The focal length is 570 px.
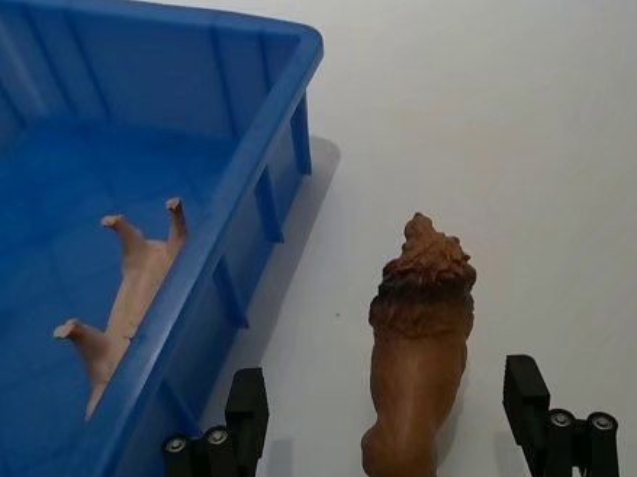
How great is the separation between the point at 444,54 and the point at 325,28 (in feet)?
0.276

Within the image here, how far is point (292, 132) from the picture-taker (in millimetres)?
267

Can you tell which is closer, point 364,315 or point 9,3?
point 364,315

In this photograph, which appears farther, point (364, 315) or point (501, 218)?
point (501, 218)

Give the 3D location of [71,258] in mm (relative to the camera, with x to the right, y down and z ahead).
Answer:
(-111, 9, 270)

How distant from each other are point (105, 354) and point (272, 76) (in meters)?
0.149

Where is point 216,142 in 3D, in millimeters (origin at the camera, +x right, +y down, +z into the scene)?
(-54, -52, 315)

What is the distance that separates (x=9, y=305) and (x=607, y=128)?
31.7 centimetres

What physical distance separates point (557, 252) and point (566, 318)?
0.036m

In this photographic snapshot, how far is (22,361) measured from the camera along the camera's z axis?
23.7cm

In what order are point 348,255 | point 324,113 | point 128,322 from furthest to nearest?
point 324,113 → point 348,255 → point 128,322

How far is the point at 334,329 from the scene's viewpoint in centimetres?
24.2

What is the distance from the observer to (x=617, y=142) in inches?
12.05

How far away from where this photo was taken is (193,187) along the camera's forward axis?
29.5 cm

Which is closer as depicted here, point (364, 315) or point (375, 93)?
point (364, 315)

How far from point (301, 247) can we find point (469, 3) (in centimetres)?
24.7

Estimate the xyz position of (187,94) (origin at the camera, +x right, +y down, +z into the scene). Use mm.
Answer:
(-66, -74, 299)

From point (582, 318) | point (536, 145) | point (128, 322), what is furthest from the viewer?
point (536, 145)

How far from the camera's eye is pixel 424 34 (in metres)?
0.382

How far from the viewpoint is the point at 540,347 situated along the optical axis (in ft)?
0.755

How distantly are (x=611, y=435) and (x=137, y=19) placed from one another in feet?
0.848

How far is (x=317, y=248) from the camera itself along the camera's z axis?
0.269 meters

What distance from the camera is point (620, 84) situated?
1.110 feet
